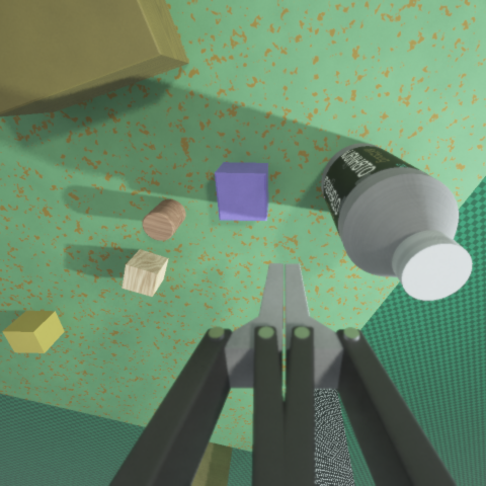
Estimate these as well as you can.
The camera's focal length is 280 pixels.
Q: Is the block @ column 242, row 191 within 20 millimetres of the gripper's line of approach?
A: no
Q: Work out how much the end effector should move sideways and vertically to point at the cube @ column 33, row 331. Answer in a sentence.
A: Adjust 262 millimetres left and 143 millimetres down.
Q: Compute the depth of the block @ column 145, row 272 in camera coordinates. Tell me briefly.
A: Depth: 260 millimetres.
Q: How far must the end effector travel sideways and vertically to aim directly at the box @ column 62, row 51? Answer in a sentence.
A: Shift it 125 millimetres left and 97 millimetres up.
